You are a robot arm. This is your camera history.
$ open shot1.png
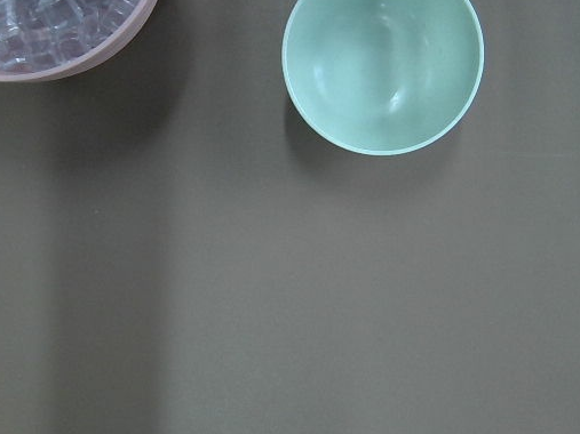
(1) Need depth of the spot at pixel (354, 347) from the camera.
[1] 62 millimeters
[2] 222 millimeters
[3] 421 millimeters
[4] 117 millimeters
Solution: 3
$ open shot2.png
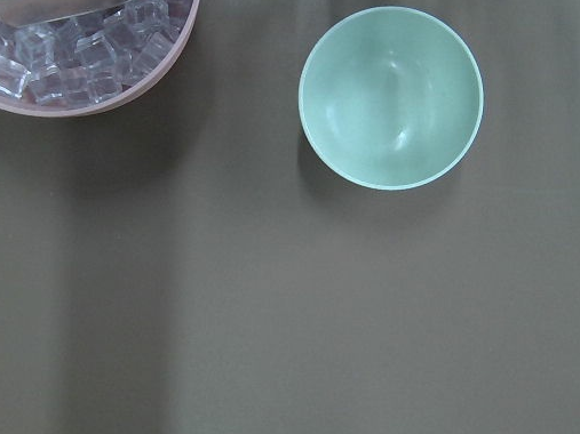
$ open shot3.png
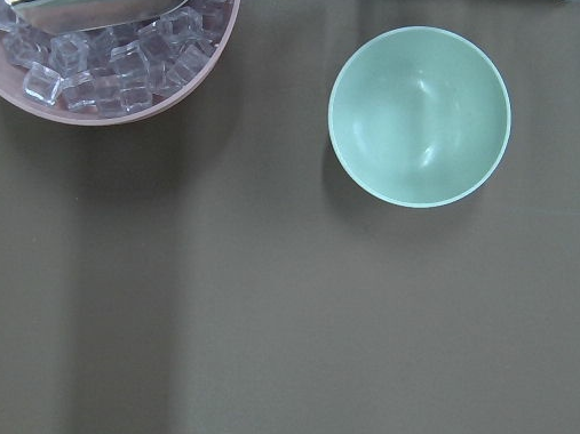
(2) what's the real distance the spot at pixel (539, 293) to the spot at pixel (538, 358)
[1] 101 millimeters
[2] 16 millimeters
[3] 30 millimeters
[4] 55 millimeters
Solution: 4
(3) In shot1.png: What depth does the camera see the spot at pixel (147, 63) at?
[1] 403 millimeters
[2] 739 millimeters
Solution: 1
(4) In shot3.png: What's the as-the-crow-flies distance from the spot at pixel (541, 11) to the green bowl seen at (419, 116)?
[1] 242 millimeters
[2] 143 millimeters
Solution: 2
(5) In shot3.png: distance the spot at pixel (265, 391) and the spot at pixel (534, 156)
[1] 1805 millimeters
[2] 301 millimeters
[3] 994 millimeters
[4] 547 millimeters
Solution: 2
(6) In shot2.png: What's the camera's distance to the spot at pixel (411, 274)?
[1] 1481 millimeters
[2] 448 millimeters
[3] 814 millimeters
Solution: 2
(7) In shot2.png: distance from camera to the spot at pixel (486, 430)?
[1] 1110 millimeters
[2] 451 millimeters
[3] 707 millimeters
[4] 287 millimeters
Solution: 2
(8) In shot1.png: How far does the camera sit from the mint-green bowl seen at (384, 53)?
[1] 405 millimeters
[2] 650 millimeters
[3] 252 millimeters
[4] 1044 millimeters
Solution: 1
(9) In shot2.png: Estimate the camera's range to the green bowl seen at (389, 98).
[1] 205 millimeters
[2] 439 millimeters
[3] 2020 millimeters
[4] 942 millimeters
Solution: 2
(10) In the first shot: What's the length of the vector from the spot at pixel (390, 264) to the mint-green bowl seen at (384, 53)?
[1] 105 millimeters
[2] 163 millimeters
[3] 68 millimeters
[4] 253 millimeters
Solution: 2
